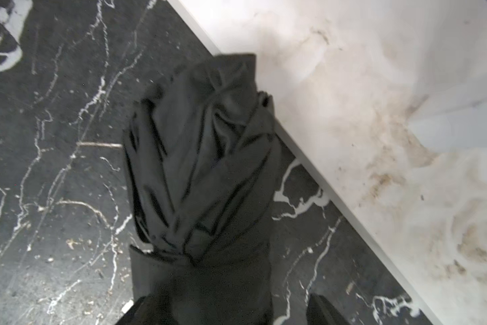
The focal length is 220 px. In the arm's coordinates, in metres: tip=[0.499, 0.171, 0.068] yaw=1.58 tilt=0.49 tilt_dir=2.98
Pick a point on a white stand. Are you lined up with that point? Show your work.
White stand: pixel (372, 114)
Going straight down, the gripper lands at: (234, 305)
Gap right in the picture ≈ 0.089 m
Gap up in the picture ≈ 0.090 m
Picture right, in the arm's axes = (cos(yaw), sin(yaw)) = (cos(1.58), sin(1.58)) = (-0.009, 1.000)
Picture up, in the arm's axes = (-sin(yaw), cos(yaw)) = (-1.000, -0.009)
Move = gap right × picture right + gap up × picture up = 0.089 × (-0.009, 1.000) + 0.090 × (-1.000, -0.009) = (-0.091, 0.088) m
Goal = tip + move = (0.499, 0.171) + (-0.091, 0.088) = (0.408, 0.259) m
Length of the move = √((-0.091)² + 0.088²) = 0.127 m
Lined up (within 0.02 m)? 0.127 ≥ 0.02, so no
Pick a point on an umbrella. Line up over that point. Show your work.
Umbrella: pixel (199, 170)
Going straight down, the gripper lands at: (234, 305)
Gap right in the picture ≈ -0.015 m
Gap up in the picture ≈ 0.053 m
Picture right, in the arm's axes = (cos(yaw), sin(yaw)) = (cos(1.58), sin(1.58)) = (-0.009, 1.000)
Picture up, in the arm's axes = (-sin(yaw), cos(yaw)) = (-1.000, -0.009)
Move = gap right × picture right + gap up × picture up = -0.015 × (-0.009, 1.000) + 0.053 × (-1.000, -0.009) = (-0.053, -0.015) m
Goal = tip + move = (0.499, 0.171) + (-0.053, -0.015) = (0.446, 0.156) m
Length of the move = √((-0.053)² + (-0.015)²) = 0.055 m
Lined up already (within 0.02 m)? 0.055 ≥ 0.02, so no
